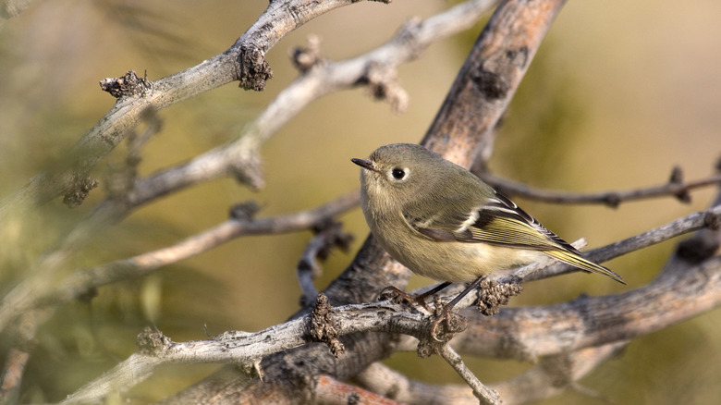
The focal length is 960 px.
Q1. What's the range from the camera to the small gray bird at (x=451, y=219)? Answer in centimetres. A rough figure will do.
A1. 30

